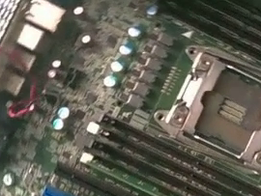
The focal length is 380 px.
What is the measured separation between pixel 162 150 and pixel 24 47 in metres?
0.124

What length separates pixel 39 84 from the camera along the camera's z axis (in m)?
0.301

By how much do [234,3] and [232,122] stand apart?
3.61 inches

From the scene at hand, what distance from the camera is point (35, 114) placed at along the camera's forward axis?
0.993 feet

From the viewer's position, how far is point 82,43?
300 millimetres

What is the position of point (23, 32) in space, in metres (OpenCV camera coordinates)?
(-0.072, -0.045, 0.276)

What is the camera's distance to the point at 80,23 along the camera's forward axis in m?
0.302

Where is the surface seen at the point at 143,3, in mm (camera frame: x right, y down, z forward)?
(11, -72, 298)

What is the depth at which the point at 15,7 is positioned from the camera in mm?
268

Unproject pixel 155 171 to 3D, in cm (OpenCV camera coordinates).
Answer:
(1.9, 5.6, 28.6)

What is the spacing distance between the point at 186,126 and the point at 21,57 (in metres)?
0.130

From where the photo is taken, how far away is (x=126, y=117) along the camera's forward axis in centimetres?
29.5

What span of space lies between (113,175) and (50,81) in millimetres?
86

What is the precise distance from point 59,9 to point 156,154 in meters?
0.124

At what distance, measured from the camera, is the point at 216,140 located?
0.286 meters

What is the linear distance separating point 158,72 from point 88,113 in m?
0.062

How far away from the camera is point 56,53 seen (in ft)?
0.992

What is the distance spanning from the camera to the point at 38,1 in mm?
275
